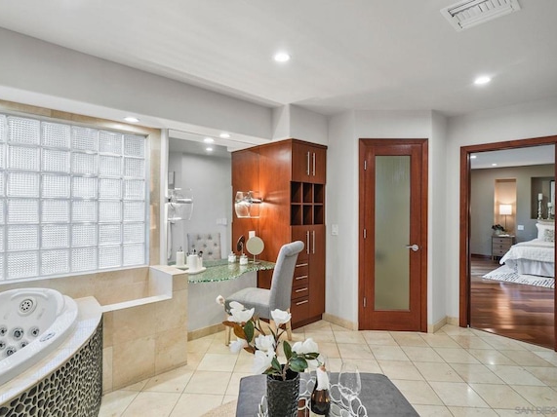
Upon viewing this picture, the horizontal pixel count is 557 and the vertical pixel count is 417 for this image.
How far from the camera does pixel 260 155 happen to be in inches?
154

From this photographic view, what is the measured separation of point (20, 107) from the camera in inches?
95.4

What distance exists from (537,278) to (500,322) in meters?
3.15

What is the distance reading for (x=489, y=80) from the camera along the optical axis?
279 cm

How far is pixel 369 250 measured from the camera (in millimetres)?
3633

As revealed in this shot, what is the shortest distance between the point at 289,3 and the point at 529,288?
615cm

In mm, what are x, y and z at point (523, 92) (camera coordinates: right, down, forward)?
(2332, -1110, 3054)

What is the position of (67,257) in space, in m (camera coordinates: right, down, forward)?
(-1.80, 0.42, 2.70)

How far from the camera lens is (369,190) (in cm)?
364

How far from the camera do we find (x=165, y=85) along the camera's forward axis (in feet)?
9.09

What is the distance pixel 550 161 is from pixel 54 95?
909 cm

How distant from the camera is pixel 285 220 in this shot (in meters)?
3.57

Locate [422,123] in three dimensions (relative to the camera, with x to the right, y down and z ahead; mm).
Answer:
(1625, -960, 3599)

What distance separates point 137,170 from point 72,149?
565 mm

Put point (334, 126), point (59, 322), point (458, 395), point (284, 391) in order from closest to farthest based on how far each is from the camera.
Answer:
point (284, 391) → point (59, 322) → point (458, 395) → point (334, 126)

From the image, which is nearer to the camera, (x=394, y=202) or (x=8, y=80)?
(x=8, y=80)

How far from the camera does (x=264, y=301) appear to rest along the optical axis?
310cm

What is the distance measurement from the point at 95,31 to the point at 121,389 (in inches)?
99.1

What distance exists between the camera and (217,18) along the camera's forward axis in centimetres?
189

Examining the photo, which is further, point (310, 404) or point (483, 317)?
point (483, 317)

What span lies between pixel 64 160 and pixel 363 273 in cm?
316

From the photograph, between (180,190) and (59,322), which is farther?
(180,190)

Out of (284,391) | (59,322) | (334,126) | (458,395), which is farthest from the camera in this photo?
(334,126)
